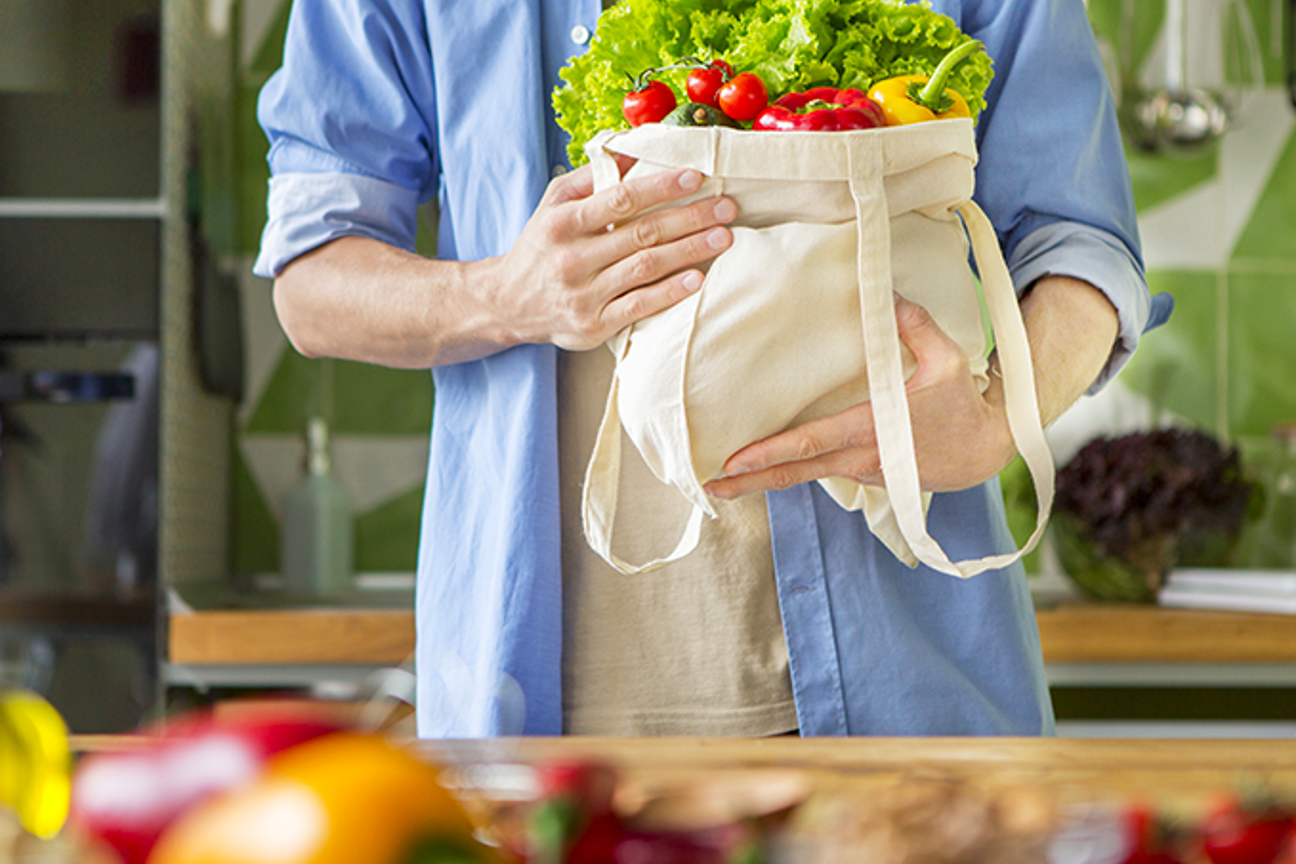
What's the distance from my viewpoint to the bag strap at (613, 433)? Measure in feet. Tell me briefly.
It's about 5.4ft away.
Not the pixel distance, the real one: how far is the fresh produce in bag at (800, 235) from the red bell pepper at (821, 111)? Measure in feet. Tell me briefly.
Looks like 0.3ft.
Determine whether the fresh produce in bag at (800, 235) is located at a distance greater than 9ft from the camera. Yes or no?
no
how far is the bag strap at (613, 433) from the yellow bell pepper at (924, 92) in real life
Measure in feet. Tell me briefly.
Just about 1.2ft.
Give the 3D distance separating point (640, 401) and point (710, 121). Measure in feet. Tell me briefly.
Looks like 0.7ft.
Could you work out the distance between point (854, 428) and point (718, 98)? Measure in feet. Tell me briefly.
About 0.9ft apart.
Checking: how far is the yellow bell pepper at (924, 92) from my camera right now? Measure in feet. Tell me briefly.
Depth: 5.2ft.
